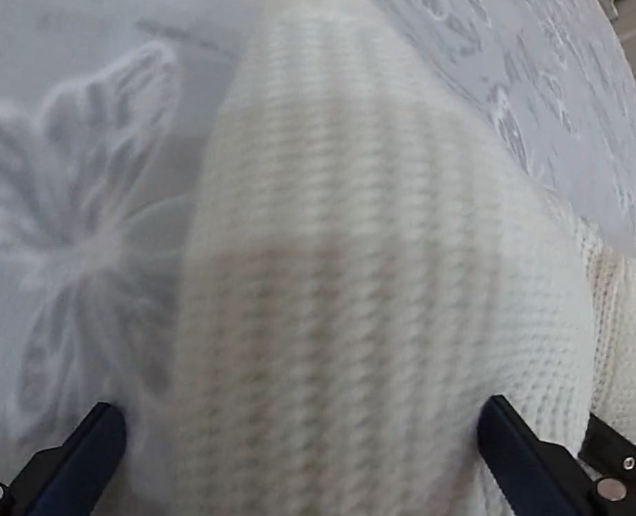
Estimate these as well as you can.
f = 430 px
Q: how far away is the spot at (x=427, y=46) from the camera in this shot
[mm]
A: 218 mm
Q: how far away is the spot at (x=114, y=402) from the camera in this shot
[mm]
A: 102 mm
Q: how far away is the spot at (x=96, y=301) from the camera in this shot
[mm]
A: 105 mm
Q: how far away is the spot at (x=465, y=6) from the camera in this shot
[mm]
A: 267 mm
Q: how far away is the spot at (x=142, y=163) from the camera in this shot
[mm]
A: 119 mm
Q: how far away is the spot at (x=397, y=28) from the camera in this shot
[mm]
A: 206 mm
